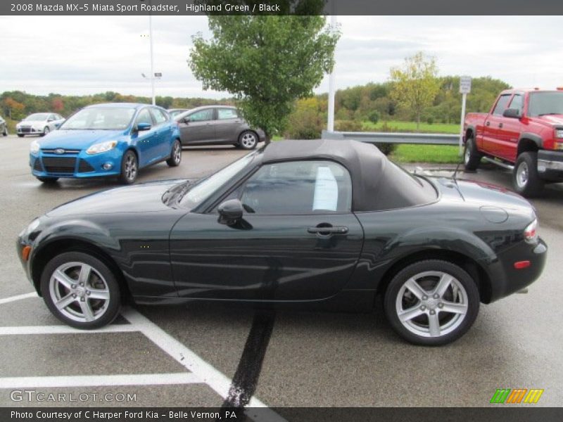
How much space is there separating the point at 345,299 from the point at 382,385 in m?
0.67

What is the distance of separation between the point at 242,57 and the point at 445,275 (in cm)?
766

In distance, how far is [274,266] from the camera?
3.49 meters

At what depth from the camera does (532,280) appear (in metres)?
3.60

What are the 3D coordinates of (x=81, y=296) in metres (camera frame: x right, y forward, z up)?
(-1.51, 3.76, -0.65)

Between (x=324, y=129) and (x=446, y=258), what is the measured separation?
14.6m

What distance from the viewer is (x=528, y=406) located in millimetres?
2877

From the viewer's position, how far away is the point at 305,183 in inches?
143

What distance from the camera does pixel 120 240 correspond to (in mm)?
3594

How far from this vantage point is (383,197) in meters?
3.57

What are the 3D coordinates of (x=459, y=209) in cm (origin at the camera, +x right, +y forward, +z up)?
(128, 358, 1)

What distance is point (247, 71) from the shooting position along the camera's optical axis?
10227mm

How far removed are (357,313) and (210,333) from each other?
111cm

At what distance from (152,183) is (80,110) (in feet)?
22.2

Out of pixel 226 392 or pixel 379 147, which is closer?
pixel 226 392

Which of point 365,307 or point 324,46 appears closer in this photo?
point 365,307

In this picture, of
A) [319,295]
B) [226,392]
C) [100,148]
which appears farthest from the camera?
[100,148]

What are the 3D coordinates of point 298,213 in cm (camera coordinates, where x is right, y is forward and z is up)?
(12, 354, -2)

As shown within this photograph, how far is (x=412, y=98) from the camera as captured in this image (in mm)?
28906

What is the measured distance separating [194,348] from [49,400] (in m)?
0.97

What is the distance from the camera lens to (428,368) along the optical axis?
328 cm

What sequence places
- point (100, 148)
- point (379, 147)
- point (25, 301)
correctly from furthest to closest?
point (379, 147), point (100, 148), point (25, 301)

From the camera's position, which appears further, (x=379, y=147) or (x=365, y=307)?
(x=379, y=147)
